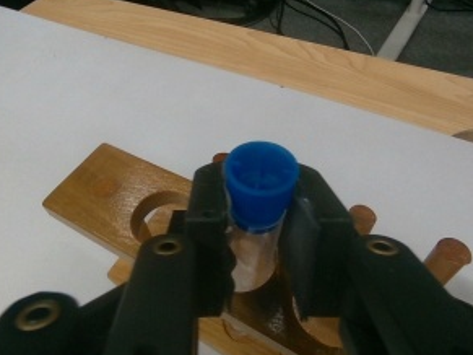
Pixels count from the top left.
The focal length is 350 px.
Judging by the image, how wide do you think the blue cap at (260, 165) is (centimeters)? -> 1.5 cm
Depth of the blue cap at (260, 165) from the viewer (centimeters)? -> 8.3 cm
